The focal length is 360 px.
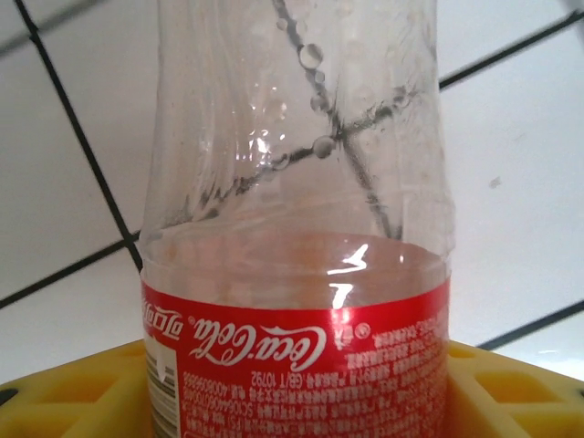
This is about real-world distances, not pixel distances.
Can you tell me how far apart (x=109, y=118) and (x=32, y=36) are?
0.166ft

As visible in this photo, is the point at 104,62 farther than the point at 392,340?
Yes

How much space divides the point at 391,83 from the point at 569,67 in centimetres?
6.7

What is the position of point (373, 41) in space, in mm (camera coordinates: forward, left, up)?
(137, -32, 69)

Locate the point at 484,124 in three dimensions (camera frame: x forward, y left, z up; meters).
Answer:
(0.138, -0.075, 0.037)

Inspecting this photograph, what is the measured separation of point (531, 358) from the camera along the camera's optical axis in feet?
0.451

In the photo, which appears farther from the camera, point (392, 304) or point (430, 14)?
point (430, 14)

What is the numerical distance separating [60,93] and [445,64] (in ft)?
0.527

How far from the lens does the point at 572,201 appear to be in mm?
136

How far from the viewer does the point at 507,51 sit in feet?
0.450

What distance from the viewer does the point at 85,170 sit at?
0.154 meters

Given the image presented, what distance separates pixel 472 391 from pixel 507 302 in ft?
0.299

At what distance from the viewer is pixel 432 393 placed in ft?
0.204

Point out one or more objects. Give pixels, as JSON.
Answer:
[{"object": "clear plastic bottle", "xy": [297, 228]}]

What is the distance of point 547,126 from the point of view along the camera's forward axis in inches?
5.36

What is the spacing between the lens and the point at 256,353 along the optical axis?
0.053m

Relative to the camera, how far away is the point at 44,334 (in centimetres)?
15.6
